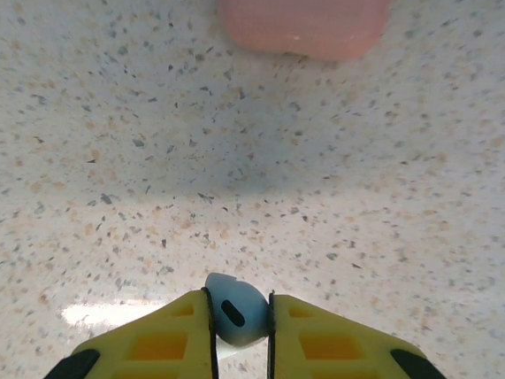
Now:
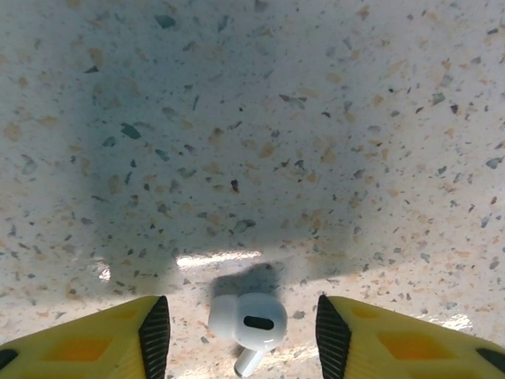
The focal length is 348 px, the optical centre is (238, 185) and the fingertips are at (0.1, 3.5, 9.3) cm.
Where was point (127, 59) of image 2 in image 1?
[113, 159]
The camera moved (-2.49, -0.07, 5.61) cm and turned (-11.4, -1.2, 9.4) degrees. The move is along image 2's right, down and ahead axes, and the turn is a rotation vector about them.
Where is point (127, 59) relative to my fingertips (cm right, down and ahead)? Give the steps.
In image 1: (113, 159)
Lens distortion: small
With the camera's turn undone = (113, 159) rotated by (11.4, 1.2, -9.4) degrees = (109, 109)
Parallax in y = 109 - 59 = 50 px
Pixels from centre = 109 - 185 = -76 px
Depth = (focal length * move down - pixels from centre * move ahead) / parallax = (348 * (-0.07) - (-76) * 5.61) / 50 = (-24.36 - (-426.36)) / 50 = 402 / 50 = 8.0 cm
Right of the camera = (x - centre x) * depth / focal length = (127 - 238) * 8.0 / 348 = -2.6 cm
Down from the camera = (y - centre y) * depth / focal length = (59 - 185) * 8.0 / 348 = -2.9 cm
Offset = (right, down, depth) - fingertips = (-2.6, -2.9, 8.0) - (0.1, 3.5, 9.3) = (-2.7, -6.4, -1.3) cm
Between the fingers? no
